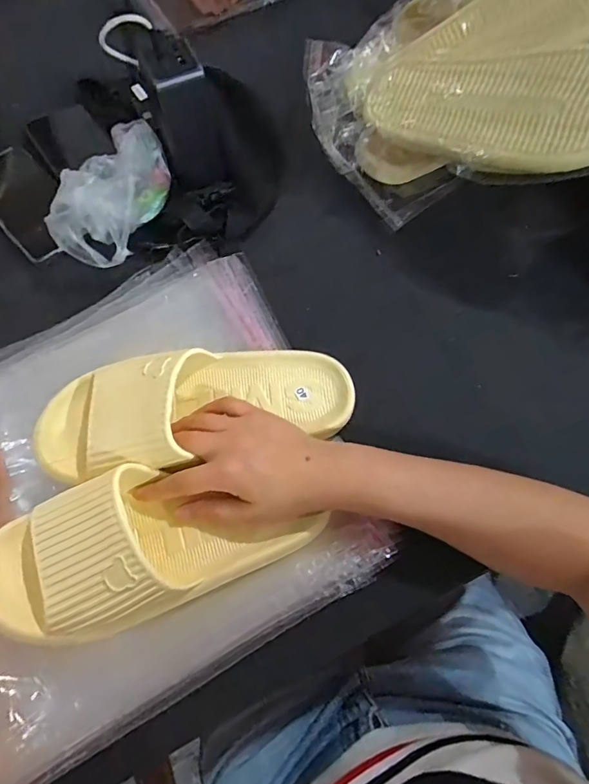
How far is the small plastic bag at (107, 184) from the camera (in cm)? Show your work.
Edge pixels: (151, 128), (64, 252)
Physical span across the line of sight ~ 14.9 cm
Apparent span = sqrt((151 - 64)**2 + (252 - 128)**2) = 151 px
Focal length ~ 450 px
Depth = focal length * physical span / apparent span = 450 * 14.9 / 151 = 44.4 cm
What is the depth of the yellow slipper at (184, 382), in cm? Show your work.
Edge pixels: (32, 436), (353, 382)
Physical span across the line of sight ~ 26.9 cm
Apparent span = sqrt((353 - 32)**2 + (436 - 382)**2) = 326 px
Depth = focal length * physical span / apparent span = 450 * 26.9 / 326 = 37.1 cm
